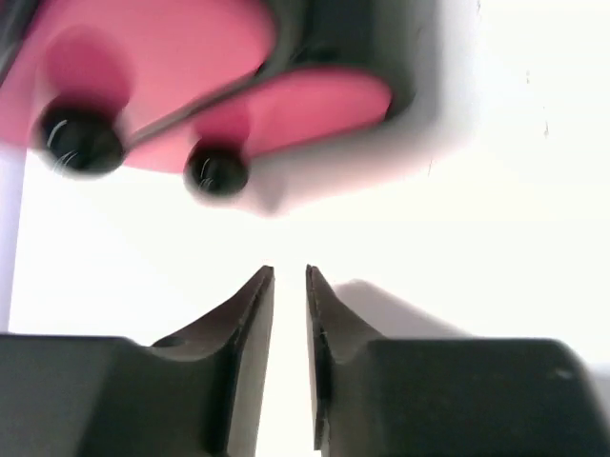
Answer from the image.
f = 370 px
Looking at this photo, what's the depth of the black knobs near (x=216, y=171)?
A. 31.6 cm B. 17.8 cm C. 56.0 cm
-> B
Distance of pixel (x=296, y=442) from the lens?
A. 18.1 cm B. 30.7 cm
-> A
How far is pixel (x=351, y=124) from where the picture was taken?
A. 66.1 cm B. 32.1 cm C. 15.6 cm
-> C
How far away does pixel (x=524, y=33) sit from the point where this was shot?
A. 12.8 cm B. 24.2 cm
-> A
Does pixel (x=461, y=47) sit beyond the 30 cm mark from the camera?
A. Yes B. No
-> B
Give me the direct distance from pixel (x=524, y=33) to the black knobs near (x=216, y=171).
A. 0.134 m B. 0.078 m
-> A
